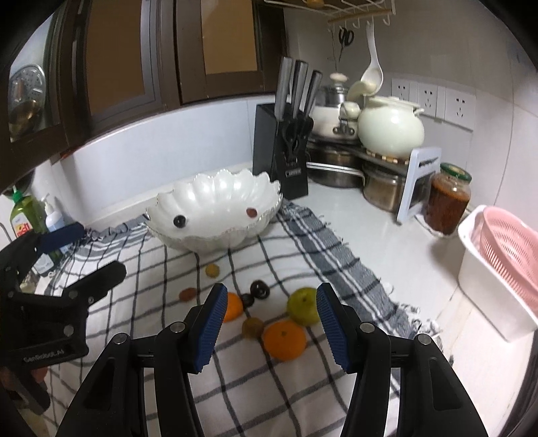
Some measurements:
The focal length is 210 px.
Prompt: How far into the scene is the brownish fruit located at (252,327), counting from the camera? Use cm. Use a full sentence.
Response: From where the picture was taken, the brownish fruit located at (252,327) is about 22.2 cm away.

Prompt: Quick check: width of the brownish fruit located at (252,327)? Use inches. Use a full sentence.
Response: From the image, the width of the brownish fruit located at (252,327) is estimated at 1.0 in.

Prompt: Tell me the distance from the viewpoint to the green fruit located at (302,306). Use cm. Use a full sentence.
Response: The distance from the camera to the green fruit located at (302,306) is 22.2 cm.

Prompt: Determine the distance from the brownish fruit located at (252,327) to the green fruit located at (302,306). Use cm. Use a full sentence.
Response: The brownish fruit located at (252,327) and the green fruit located at (302,306) sit about 6.3 cm from each other.

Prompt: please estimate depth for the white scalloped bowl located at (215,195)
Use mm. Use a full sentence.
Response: From where the picture was taken, the white scalloped bowl located at (215,195) is about 504 mm away.

